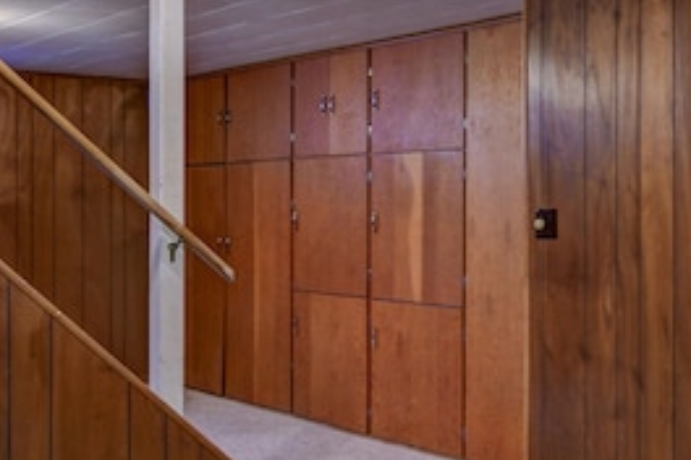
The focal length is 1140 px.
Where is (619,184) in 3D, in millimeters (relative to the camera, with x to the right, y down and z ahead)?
(973, -163, 4017)

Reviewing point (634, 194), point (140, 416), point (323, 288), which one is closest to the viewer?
point (140, 416)

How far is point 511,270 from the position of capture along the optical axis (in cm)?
561

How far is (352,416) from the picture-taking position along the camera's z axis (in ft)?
22.1

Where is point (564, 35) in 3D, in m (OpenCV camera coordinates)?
(0.81, -0.72, 4.24)

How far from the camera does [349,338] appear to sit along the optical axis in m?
6.77

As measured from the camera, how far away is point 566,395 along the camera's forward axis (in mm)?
4221

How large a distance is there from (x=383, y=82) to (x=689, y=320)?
3058 mm

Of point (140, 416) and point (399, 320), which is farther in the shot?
point (399, 320)

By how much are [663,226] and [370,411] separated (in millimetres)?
3080

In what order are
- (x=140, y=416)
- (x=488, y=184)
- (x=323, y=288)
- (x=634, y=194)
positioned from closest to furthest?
(x=140, y=416), (x=634, y=194), (x=488, y=184), (x=323, y=288)

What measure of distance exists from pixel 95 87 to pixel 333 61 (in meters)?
2.17

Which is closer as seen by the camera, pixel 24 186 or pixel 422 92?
pixel 422 92

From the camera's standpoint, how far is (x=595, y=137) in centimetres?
411

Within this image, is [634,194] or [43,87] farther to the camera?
[43,87]

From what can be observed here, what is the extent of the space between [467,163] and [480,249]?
0.45 meters

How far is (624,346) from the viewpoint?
3.98 meters

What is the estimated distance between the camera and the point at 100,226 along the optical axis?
8003 mm

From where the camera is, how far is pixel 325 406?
6.96 meters

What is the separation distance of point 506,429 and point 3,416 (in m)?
3.32

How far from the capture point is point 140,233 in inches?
319

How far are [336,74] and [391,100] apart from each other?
571 millimetres

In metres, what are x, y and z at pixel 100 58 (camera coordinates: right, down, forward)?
(-1.51, -1.06, 7.31)
